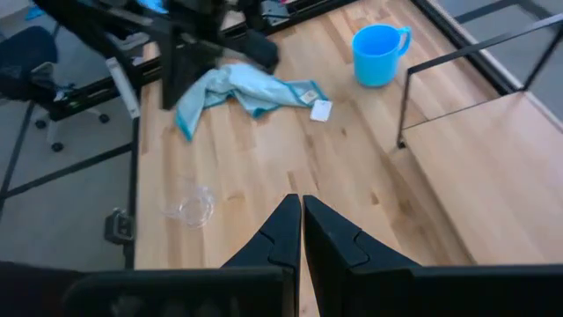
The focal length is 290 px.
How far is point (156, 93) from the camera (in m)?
0.752
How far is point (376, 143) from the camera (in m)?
0.519
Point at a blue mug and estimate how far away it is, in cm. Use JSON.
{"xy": [376, 42], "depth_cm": 56.0}
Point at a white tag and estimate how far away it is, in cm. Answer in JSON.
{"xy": [323, 106], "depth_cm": 58.9}
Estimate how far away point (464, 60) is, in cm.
56.2
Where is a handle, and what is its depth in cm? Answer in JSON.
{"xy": [405, 30], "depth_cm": 53.2}
